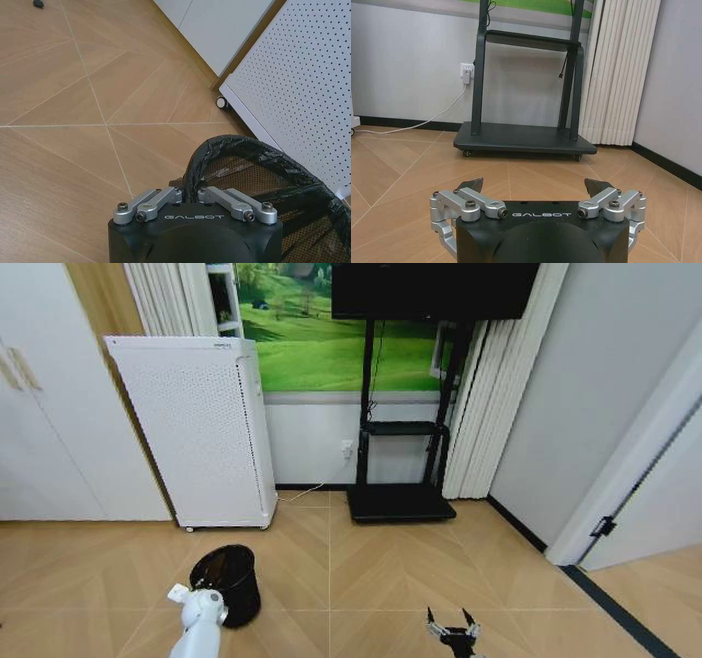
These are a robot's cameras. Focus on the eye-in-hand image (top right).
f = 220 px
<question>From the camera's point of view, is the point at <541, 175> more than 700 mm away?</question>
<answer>Yes.</answer>
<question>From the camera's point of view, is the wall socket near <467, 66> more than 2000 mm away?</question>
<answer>No.</answer>
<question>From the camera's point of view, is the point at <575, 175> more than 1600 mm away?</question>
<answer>No.</answer>
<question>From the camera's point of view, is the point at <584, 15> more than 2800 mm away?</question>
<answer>No.</answer>
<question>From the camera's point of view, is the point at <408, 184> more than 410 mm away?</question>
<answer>Yes.</answer>
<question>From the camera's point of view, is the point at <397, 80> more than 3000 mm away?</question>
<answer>No.</answer>
